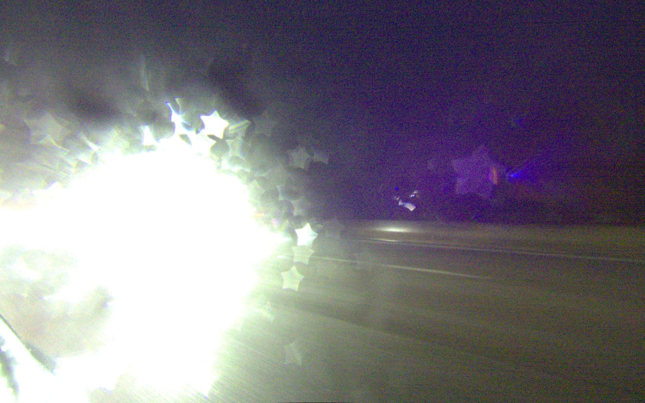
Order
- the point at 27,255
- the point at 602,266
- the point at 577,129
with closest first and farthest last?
1. the point at 602,266
2. the point at 27,255
3. the point at 577,129

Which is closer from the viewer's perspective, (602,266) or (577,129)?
(602,266)

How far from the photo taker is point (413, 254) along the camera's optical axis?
9.63 meters

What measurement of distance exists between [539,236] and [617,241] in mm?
1736

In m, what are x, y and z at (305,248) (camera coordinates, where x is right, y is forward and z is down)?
(-0.38, 10.88, 1.53)

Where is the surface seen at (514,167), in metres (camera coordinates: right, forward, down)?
(19.31, 32.89, -3.11)

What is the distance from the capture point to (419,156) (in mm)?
42365

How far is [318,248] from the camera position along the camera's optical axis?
10.9 metres

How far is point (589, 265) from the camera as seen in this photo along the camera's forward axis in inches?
284

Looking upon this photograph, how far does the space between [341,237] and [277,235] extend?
3.12 metres

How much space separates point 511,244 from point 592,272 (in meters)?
3.76

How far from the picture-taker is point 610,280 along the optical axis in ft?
19.9

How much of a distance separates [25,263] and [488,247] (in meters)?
13.3

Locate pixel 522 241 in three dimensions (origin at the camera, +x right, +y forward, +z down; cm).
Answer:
(624, 1019, 121)

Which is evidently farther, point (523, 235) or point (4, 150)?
point (523, 235)

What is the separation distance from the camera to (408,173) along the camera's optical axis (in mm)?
42795

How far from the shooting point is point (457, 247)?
10.7 metres

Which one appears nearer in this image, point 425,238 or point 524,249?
point 524,249

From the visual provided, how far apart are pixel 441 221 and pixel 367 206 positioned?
113 ft

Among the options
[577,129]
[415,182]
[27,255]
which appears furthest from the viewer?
[415,182]

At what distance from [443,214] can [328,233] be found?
16.8 ft

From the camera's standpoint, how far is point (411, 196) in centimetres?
4258

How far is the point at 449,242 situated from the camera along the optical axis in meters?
11.4
